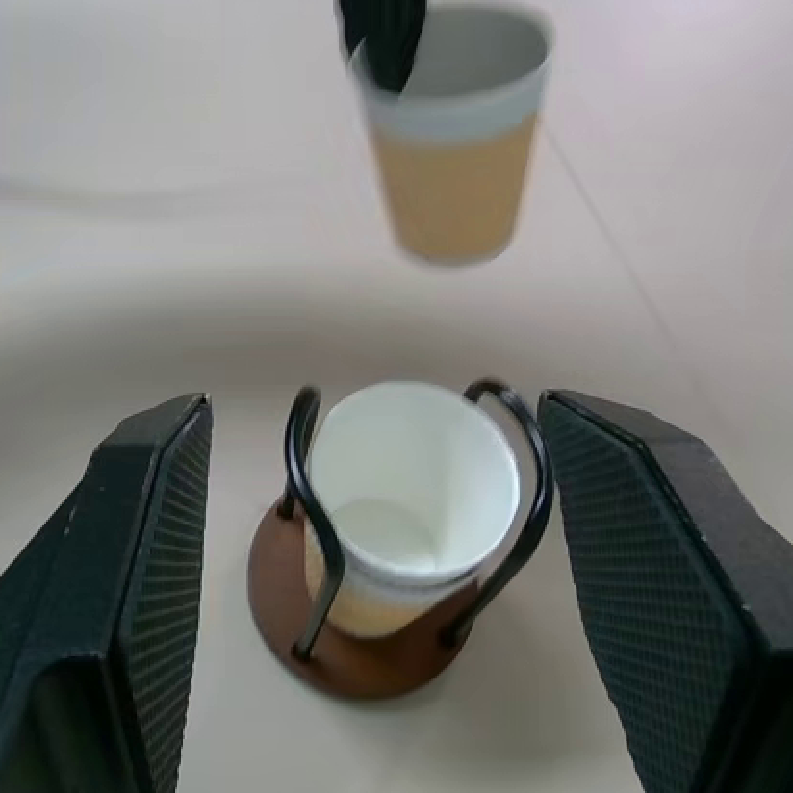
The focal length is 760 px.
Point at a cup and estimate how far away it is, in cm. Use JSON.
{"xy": [449, 137], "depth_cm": 25.2}
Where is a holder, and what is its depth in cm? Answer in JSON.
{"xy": [351, 666], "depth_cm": 31.0}
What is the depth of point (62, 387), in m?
0.39
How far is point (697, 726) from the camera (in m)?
0.07
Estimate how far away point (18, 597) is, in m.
0.06
